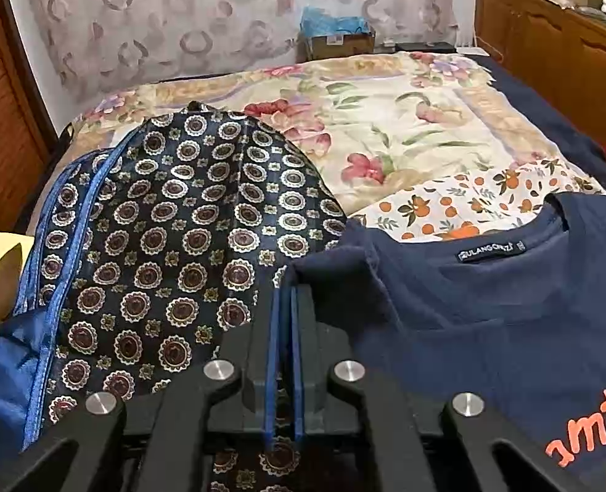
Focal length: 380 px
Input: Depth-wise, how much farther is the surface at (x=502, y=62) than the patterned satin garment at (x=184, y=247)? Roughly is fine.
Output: 143 centimeters
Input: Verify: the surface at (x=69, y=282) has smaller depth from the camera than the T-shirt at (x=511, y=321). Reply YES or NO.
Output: YES
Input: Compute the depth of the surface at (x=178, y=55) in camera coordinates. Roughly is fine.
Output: 157 centimeters
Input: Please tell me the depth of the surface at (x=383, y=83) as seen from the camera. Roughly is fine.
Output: 101 centimeters
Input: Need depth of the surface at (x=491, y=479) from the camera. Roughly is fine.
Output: 5 centimeters
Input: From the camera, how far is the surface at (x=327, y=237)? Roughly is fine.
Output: 19 centimeters
